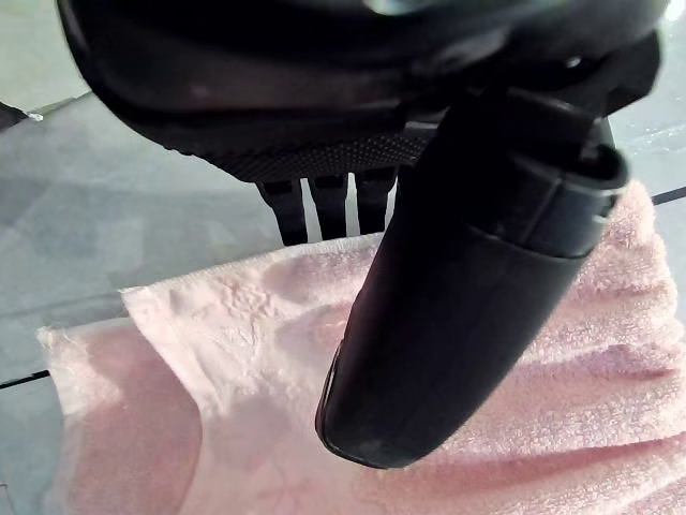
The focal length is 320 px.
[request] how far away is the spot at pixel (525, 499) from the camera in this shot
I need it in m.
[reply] 0.149
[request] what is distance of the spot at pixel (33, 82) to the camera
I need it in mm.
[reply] 254
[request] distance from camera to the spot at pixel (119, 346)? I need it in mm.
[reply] 224
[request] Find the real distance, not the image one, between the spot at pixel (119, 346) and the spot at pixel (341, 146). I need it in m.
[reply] 0.239
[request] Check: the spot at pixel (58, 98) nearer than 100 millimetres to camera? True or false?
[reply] False
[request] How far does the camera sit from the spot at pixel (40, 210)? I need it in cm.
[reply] 27.9
